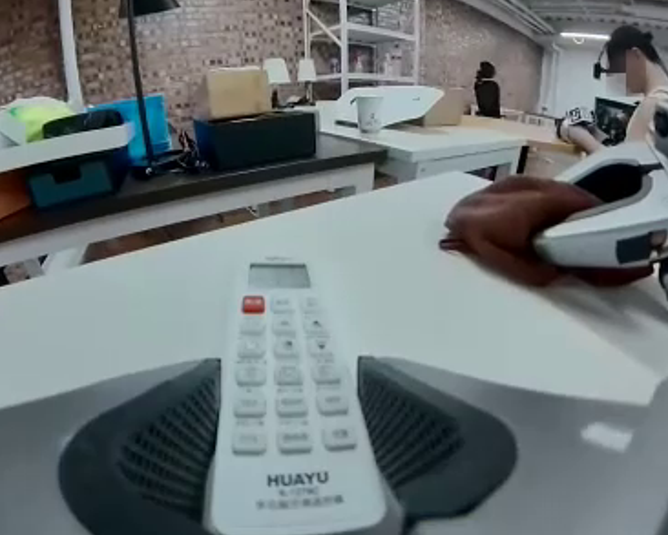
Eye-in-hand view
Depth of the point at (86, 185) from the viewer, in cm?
~30.2 centimetres.
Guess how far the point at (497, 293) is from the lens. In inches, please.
~6.9 inches.
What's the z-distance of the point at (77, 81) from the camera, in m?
~1.239 metres.
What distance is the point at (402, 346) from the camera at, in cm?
~13.9 centimetres.
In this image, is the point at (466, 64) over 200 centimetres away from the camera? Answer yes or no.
Yes.
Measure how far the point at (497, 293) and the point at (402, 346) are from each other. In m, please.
~0.083 metres.
